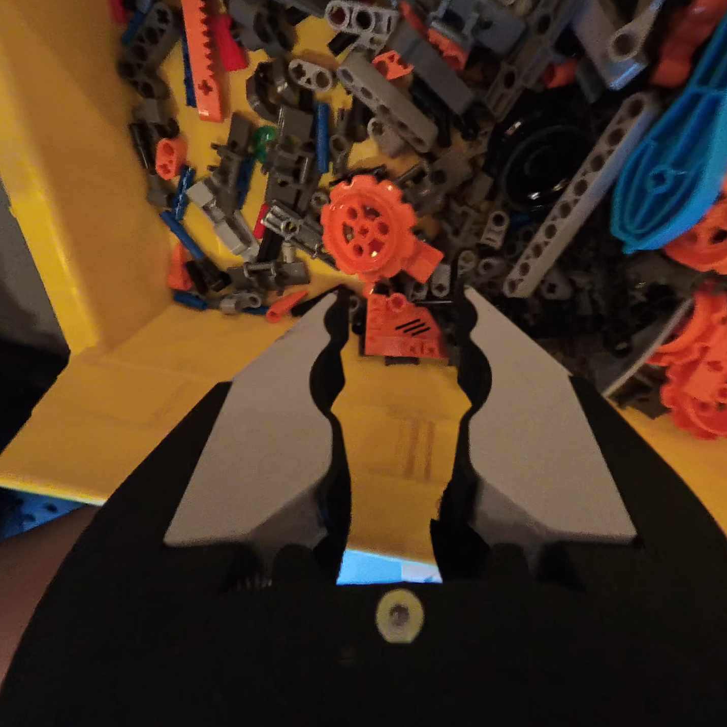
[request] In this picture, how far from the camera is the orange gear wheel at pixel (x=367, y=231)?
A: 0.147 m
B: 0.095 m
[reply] A
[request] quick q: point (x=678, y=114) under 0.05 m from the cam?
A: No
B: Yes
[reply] A
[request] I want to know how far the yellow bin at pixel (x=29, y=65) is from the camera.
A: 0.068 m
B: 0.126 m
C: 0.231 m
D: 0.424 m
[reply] B
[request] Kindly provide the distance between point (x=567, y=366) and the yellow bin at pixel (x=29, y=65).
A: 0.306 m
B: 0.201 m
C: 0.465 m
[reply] B
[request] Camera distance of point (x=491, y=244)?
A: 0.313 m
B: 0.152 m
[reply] B
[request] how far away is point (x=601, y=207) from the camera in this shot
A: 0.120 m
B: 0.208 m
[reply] A
